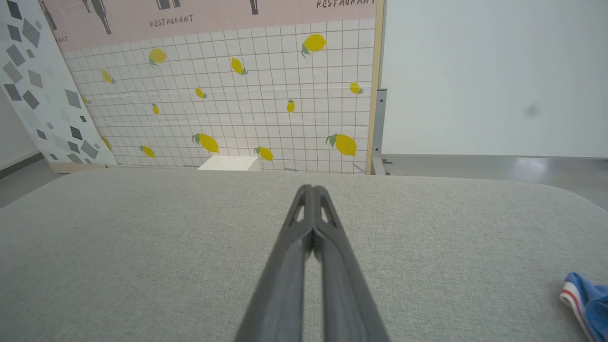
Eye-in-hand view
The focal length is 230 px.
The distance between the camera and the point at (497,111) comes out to 0.93 m.
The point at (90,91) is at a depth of 1.00 m.
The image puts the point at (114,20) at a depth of 0.83 m.
